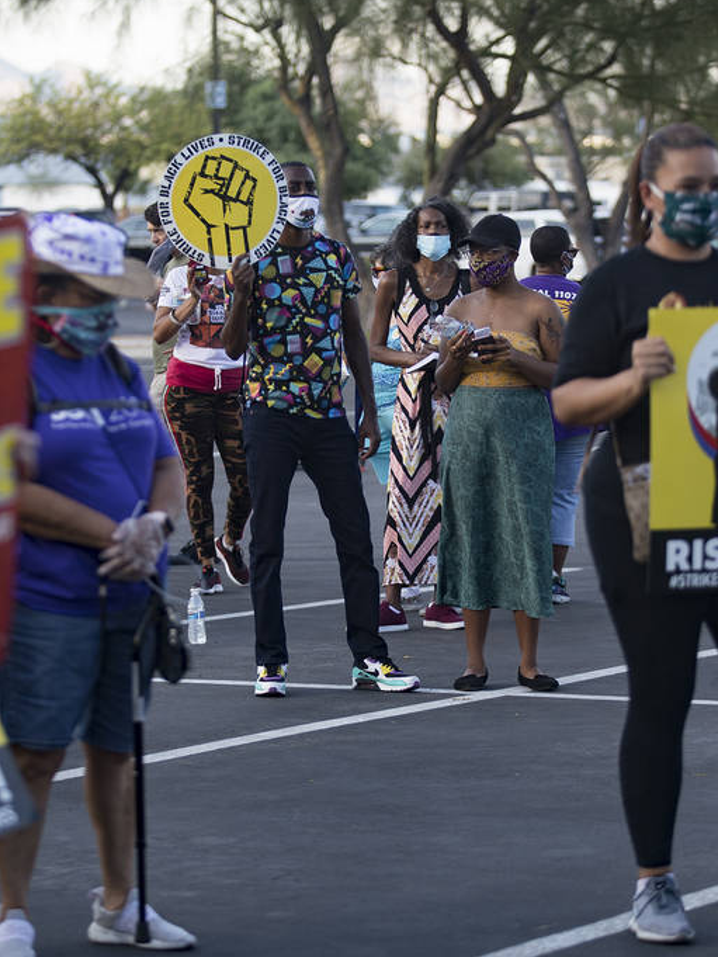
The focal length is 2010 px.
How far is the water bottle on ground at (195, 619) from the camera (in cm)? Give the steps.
Endpoints: (193, 588), (197, 645)
Actual size: about 28.9 cm
Size in the image = sqrt((197 - 193)^2 + (645 - 588)^2) = 57 px
Depth = focal length * actual size / size in the image = 2010 * 28.9 / 57 = 1019.1 cm
